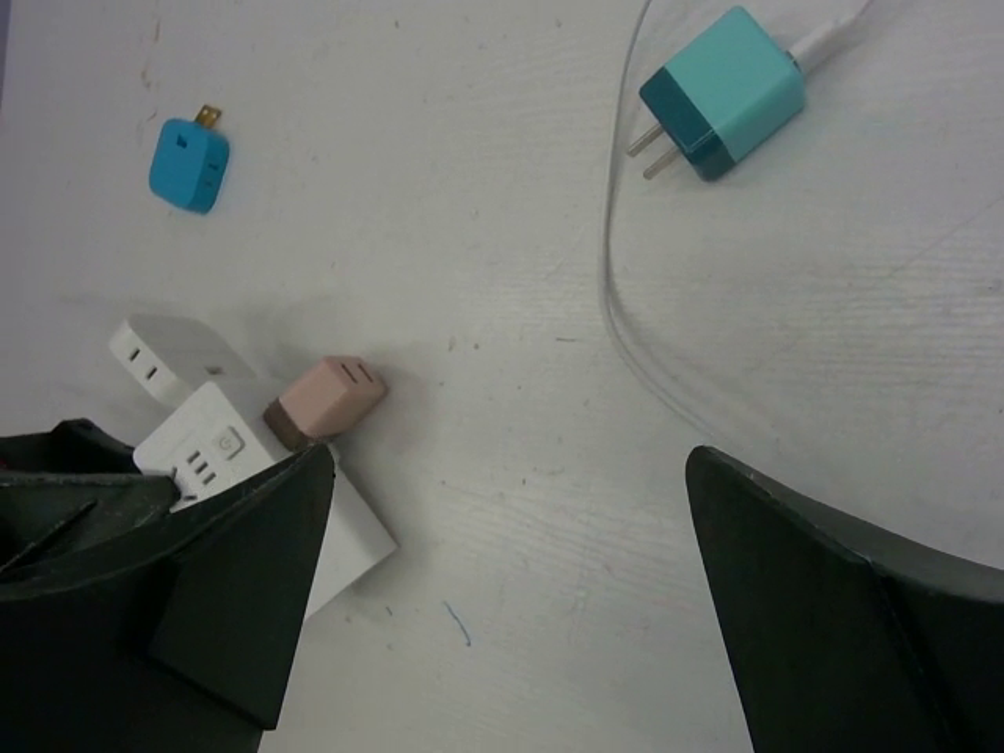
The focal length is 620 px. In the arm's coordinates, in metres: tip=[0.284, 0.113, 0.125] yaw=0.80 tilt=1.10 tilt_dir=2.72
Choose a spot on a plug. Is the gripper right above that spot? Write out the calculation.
Plug: at (193, 152)
Spot straight below the gripper: (668, 459)
Offset right in the image: about -0.310 m
Offset up in the image: about 0.203 m
Image right, in the arm's axes = (cos(yaw), sin(yaw)) = (cos(0.80), sin(0.80)) = (0.697, 0.717)
Image up, in the arm's axes = (-sin(yaw), cos(yaw)) = (-0.717, 0.697)
Move = offset right * image right + offset up * image up = -0.310 * (0.697, 0.717) + 0.203 * (-0.717, 0.697) = (-0.362, -0.081) m
New position = tip + move = (0.284, 0.113) + (-0.362, -0.081) = (-0.078, 0.032) m
Distance to move = sqrt((-0.362)^2 + (-0.081)^2) = 0.371 m
Lined up (within 0.02 m)? 0.371 >= 0.02, so no
